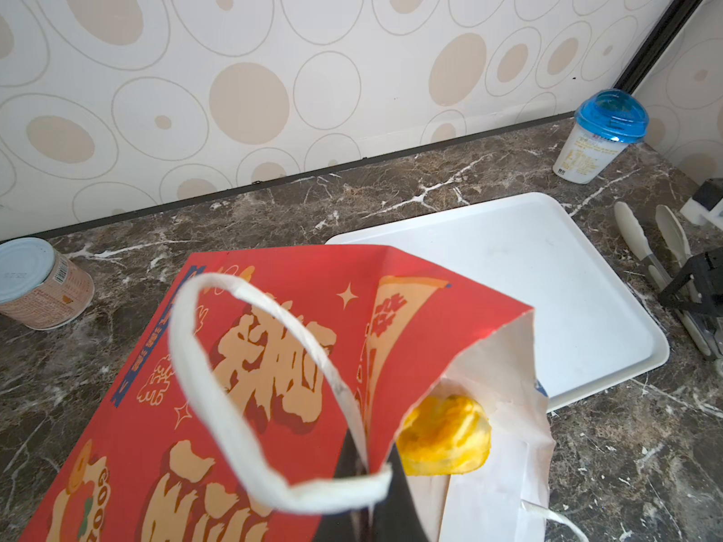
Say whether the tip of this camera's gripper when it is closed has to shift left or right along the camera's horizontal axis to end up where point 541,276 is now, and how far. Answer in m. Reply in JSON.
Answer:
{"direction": "right", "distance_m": 0.246}

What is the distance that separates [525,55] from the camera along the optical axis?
0.520 meters

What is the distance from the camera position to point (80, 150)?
38.7 cm

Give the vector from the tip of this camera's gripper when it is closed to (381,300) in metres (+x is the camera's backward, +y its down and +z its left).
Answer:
(-0.014, -0.041, -0.006)

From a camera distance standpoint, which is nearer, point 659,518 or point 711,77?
point 659,518

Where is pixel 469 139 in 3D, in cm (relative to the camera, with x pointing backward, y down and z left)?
(-56.5, -23.1, -20.4)

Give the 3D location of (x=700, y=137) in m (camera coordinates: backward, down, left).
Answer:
(-0.564, -0.238, -0.648)

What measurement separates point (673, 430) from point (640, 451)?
0.168ft

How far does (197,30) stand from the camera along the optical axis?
343 millimetres

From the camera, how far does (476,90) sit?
0.539m

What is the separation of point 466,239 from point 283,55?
1.102 feet

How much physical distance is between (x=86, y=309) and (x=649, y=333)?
2.252ft

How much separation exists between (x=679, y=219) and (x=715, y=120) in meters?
0.230

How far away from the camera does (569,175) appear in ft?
1.653

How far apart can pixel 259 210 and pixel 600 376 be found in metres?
0.483

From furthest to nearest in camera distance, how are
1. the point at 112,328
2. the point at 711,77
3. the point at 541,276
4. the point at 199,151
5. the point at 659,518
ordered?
the point at 711,77 > the point at 199,151 > the point at 541,276 > the point at 112,328 > the point at 659,518

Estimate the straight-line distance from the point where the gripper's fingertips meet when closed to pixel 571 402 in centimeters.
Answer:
32.3

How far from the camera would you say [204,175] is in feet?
1.539

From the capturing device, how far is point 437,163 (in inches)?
20.63

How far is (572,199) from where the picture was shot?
0.493 meters

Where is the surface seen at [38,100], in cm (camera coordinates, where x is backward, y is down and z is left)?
(-33.8, -17.4, 35.2)

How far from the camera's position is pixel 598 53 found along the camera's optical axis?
22.52 inches

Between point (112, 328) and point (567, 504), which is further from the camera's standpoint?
point (112, 328)

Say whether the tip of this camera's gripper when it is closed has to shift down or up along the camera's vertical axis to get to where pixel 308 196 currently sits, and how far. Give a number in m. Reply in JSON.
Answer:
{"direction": "up", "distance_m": 0.158}

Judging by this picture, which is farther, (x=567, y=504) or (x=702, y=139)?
(x=702, y=139)

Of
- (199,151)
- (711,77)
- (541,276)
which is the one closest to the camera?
(541,276)

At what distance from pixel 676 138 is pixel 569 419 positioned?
0.633 meters
